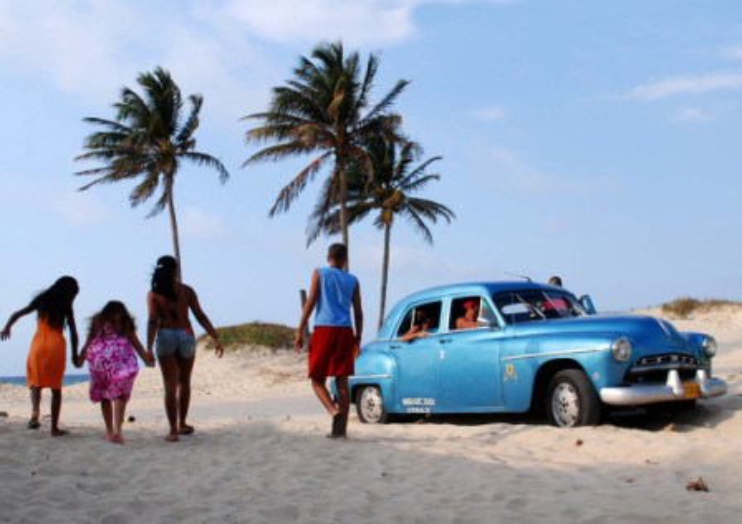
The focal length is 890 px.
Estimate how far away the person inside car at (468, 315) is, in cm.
1018.8
